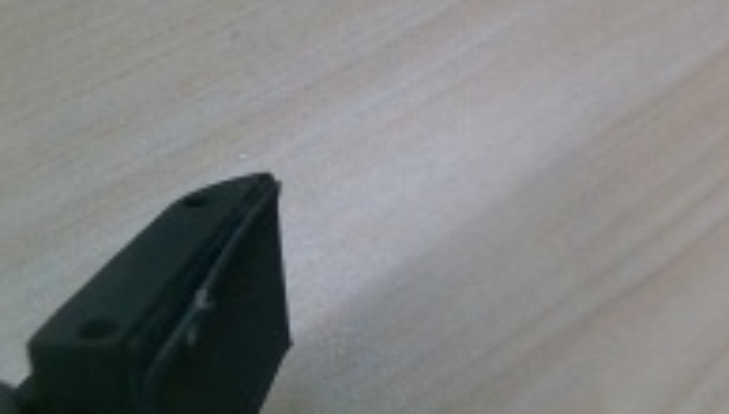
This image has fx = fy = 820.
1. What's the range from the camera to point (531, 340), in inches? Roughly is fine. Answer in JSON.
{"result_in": 5}
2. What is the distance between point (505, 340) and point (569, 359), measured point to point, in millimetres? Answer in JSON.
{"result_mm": 12}
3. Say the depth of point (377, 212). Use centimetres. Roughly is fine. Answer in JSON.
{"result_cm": 14}
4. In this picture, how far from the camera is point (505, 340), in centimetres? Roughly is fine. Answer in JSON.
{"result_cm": 14}
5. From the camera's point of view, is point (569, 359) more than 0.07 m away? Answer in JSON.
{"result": true}
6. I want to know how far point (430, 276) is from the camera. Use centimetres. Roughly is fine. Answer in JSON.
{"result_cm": 14}
